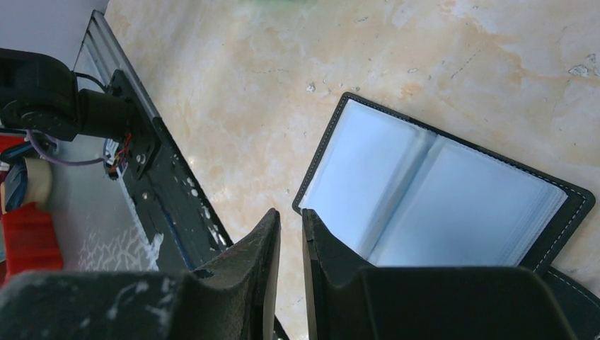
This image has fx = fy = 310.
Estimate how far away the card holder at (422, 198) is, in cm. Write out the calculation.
Physical size: about 15.7 cm
Opposite edges: (314, 158), (553, 257)
Apparent size = sqrt((553 - 314)^2 + (257 - 158)^2) = 259 px
Depth = focal length * physical size / apparent size = 310 * 15.7 / 259 = 18.8 cm
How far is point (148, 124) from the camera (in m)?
0.41
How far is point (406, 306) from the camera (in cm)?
3.2
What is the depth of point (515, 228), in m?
0.16
